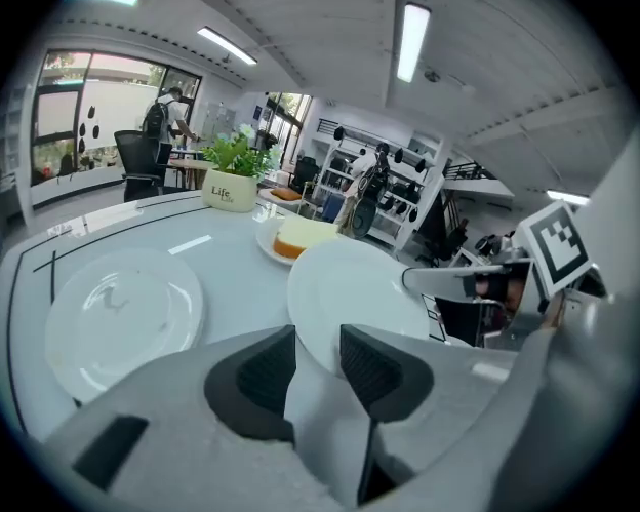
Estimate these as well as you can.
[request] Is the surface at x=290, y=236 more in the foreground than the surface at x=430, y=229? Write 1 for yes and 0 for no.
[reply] 1
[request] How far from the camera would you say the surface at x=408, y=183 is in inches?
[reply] I'd estimate 99.6 in.
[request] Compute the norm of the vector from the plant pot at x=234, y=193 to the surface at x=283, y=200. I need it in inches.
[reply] It comes to 95.7 in.
